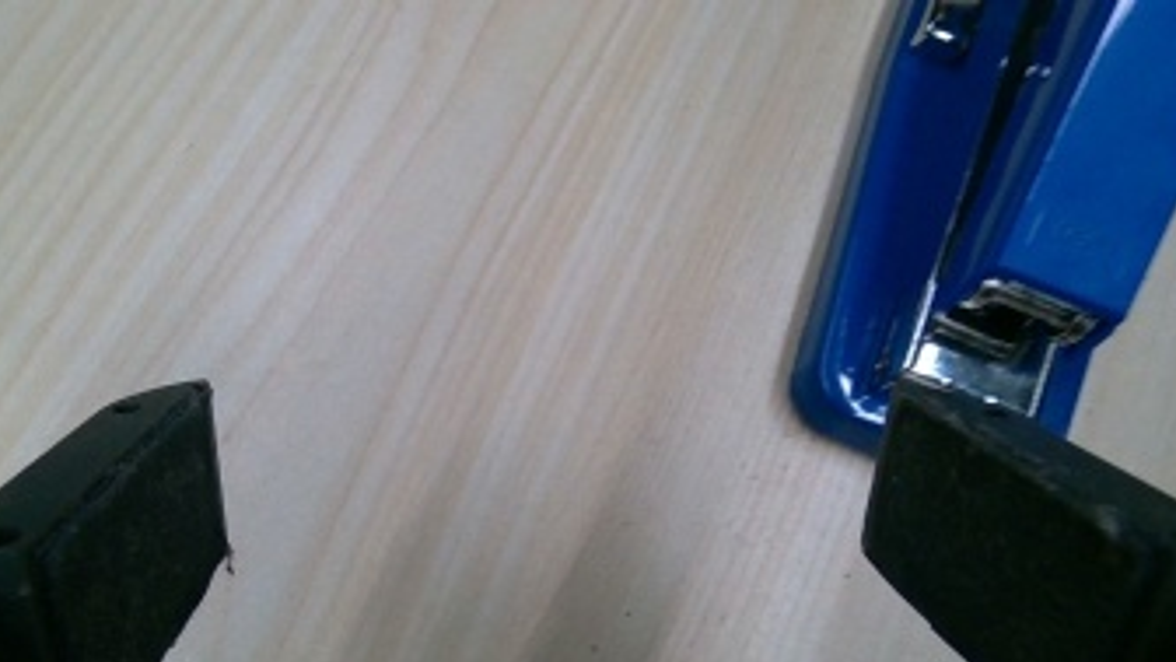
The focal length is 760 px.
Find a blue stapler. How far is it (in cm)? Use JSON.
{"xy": [1048, 99], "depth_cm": 12.6}
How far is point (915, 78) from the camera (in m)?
0.160
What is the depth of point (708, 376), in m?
0.153
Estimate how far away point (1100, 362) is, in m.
0.156
